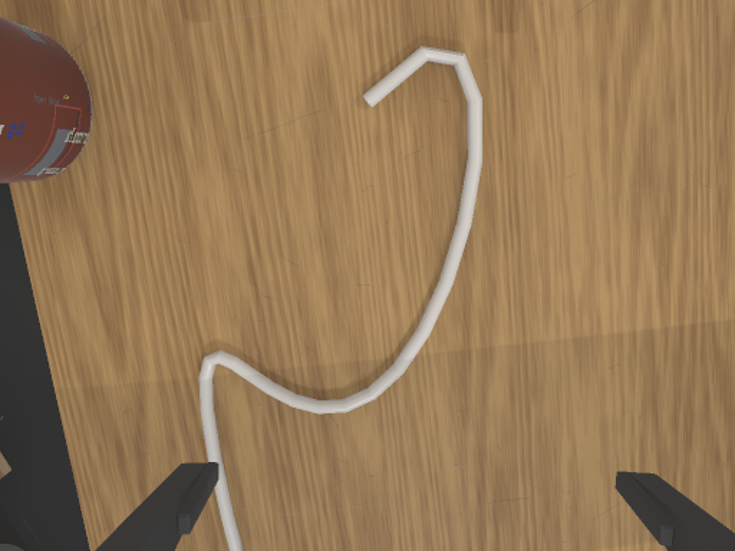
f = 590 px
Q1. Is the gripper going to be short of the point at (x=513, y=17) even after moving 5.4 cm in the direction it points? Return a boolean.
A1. True

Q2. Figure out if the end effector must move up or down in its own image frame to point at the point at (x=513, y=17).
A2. up

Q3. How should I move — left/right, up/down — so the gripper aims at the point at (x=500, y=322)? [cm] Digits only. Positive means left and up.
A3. [-3.8, 1.1]

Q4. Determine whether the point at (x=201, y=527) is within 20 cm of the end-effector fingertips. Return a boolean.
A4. True

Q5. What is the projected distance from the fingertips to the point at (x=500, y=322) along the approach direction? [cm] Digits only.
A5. 9.8

